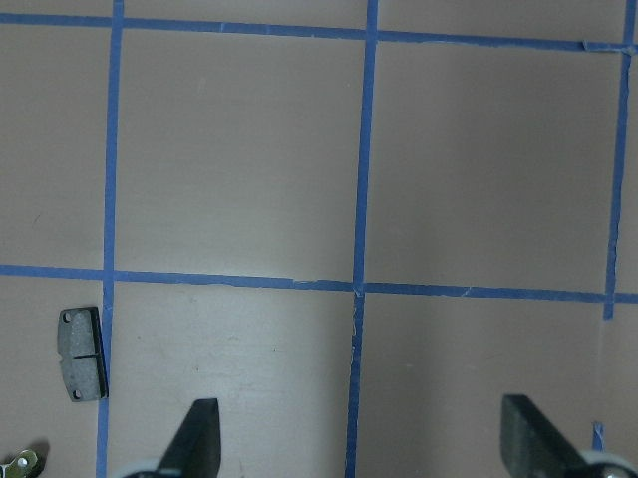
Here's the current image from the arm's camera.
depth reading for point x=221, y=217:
443 millimetres.
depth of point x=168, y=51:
437 millimetres.
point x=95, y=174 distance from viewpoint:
440 millimetres.
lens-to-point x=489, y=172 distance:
443 millimetres.
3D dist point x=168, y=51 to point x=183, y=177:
120 millimetres.
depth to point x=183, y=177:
441 millimetres.
